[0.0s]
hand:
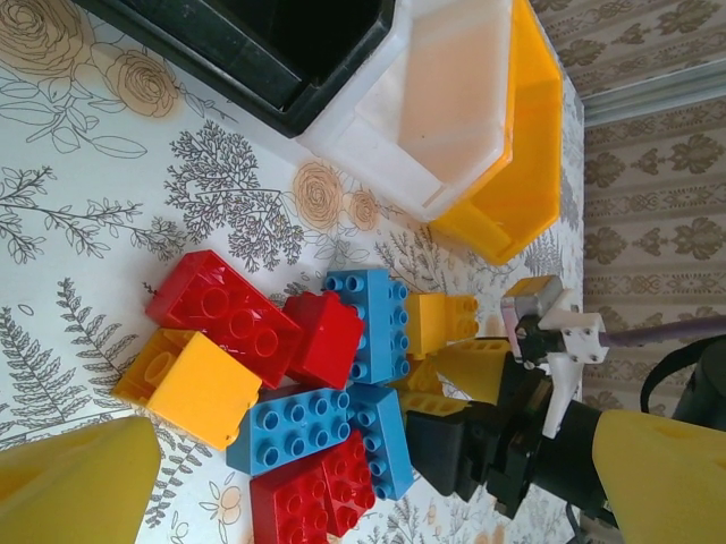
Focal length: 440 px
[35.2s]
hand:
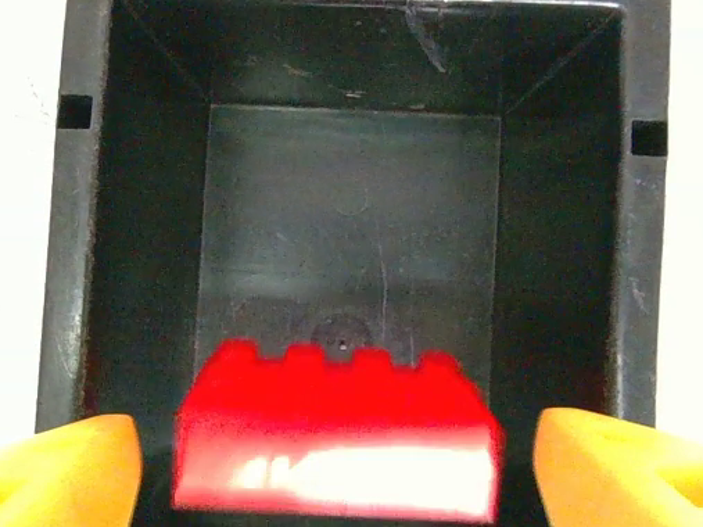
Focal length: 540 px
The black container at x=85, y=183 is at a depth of 0.10 m.
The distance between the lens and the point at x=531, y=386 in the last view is 0.15 m.
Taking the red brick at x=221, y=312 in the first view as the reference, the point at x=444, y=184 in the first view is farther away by 0.10 m.
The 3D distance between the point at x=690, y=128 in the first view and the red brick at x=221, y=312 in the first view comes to 0.83 m.
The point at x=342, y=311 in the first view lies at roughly 0.23 m from the camera.
